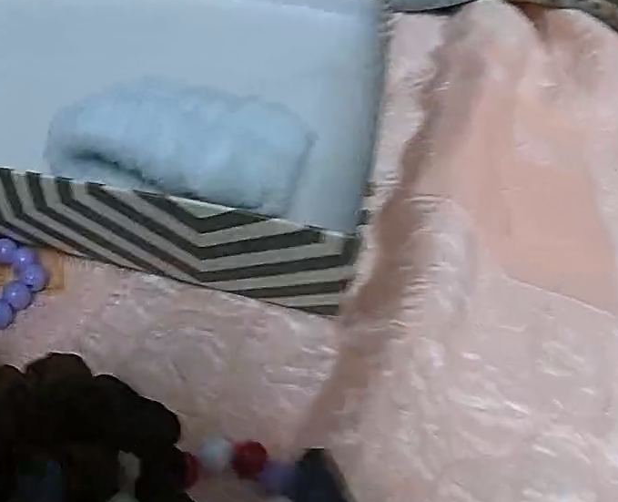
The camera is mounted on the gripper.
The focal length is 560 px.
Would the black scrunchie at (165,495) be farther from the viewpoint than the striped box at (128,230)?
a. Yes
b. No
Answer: b
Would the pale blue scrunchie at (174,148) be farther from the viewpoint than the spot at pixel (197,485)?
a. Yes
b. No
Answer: a
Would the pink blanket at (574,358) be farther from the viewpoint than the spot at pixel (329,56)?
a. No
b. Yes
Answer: a
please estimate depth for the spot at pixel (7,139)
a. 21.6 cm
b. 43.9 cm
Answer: a
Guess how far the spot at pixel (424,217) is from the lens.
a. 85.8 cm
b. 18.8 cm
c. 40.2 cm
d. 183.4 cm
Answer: b
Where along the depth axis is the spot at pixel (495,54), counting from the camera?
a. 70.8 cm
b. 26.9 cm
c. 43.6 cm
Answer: b
